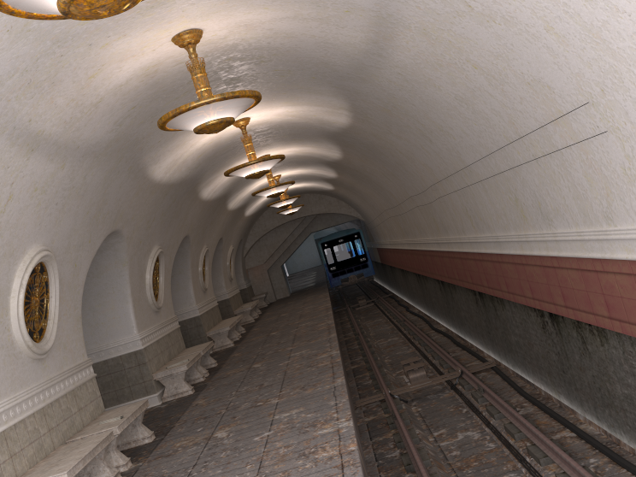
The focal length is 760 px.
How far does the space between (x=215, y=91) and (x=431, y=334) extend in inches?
401

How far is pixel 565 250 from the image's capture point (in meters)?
7.34

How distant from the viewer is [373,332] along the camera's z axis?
72.7ft

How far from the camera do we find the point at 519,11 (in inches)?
199

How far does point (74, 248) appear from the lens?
371 inches

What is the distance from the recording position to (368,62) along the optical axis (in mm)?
8190

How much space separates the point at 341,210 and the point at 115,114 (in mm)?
23191

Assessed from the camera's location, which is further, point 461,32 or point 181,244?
point 181,244

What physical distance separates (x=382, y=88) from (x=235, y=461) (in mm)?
4614

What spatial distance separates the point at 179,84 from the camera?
28.0 feet

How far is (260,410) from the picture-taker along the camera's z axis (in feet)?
31.0

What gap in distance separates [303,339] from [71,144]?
8745 mm

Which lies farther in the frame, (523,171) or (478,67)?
(523,171)

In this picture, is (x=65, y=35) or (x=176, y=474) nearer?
(x=65, y=35)

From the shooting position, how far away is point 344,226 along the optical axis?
167ft

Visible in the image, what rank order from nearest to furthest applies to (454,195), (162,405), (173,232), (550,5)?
(550,5) → (454,195) → (162,405) → (173,232)

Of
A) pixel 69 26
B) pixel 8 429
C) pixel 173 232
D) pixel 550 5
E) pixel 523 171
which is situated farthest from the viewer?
pixel 173 232

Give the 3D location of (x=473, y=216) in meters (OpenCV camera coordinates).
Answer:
(2.22, -0.31, 10.94)

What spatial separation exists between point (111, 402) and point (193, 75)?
7350mm

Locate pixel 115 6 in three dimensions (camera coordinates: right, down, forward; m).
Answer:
(-0.91, -1.04, 3.39)

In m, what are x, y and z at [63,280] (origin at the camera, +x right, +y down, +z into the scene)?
(-3.11, 0.52, 9.19)

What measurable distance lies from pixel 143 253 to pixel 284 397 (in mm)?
4589

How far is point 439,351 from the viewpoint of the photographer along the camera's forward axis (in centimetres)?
1480
